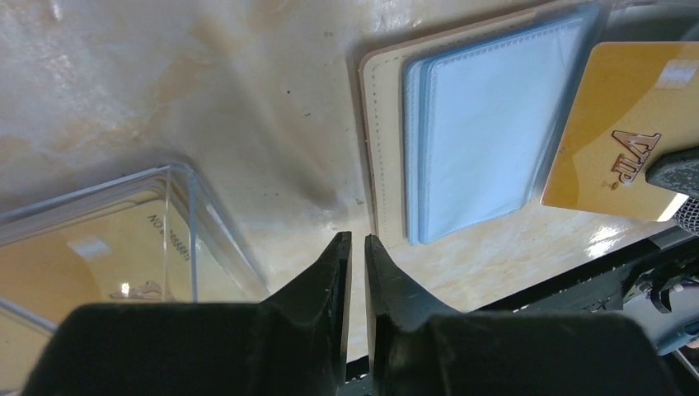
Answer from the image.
I need to know which is nearer the camera, the spot at pixel column 364, row 73 or the spot at pixel column 503, row 170.
Answer: The spot at pixel column 364, row 73
Which is further off, the spot at pixel column 468, row 231 or the spot at pixel column 161, row 81?
Answer: The spot at pixel column 468, row 231
Assess if the spot at pixel column 359, row 82 is at a larger distance from the camera than the spot at pixel column 548, row 281.
Answer: No
What distance separates the spot at pixel column 456, row 105 from the camera?
Answer: Approximately 12.0 cm
What's the 3D distance the spot at pixel column 468, row 231 to the spot at pixel column 456, row 105?
Answer: Approximately 10.0 cm
